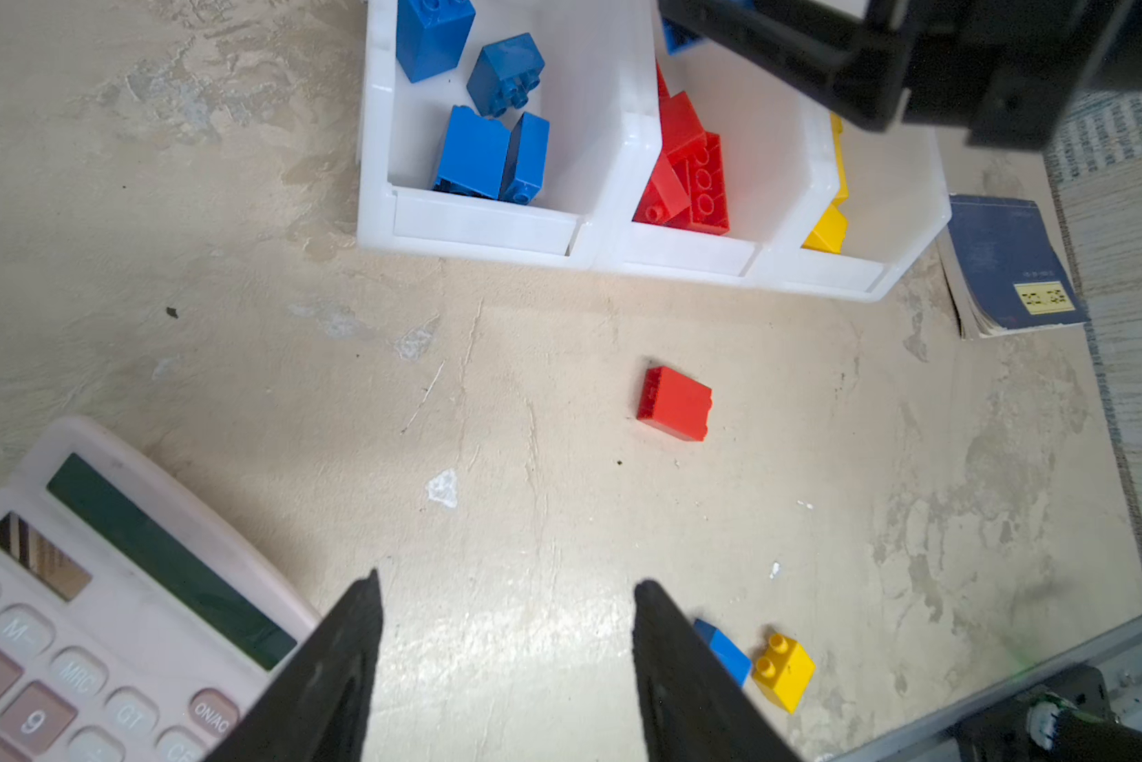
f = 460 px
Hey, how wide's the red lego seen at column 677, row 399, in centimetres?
4.3
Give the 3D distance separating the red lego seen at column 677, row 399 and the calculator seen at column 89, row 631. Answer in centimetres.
27.7
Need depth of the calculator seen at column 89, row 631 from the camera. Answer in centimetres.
15.8
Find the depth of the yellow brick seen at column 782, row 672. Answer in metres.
0.270
